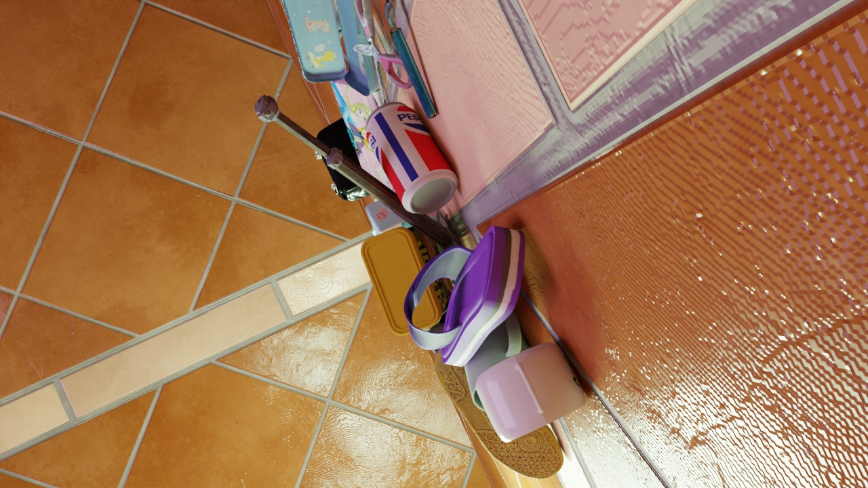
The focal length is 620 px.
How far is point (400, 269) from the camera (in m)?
0.786
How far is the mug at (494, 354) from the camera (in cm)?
73.5
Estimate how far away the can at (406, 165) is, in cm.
74.3
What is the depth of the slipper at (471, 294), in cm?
65.1
